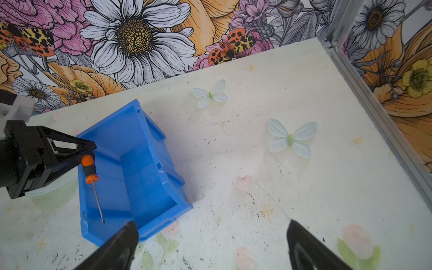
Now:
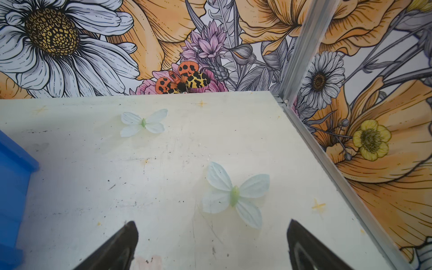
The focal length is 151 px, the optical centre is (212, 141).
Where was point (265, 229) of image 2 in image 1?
[313, 157]
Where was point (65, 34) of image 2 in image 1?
[143, 35]
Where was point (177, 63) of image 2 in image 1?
[226, 34]
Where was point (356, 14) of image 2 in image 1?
out of view
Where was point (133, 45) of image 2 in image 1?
[191, 28]
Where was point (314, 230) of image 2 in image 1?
[350, 155]
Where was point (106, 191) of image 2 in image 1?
[207, 145]
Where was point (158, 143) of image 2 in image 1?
[227, 109]
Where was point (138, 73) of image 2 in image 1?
[194, 51]
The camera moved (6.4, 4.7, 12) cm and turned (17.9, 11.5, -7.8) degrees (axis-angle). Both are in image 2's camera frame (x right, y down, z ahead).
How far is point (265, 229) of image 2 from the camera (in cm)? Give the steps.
Same point in image 1: (313, 157)
Lens distortion: small, but non-square pixels can throw off triangulation
Depth by eye ≈ 20.3 cm
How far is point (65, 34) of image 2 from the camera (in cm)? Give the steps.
Same point in image 1: (143, 35)
Lens distortion: small, but non-square pixels can throw off triangulation
Depth by eye ≈ 32.3 cm
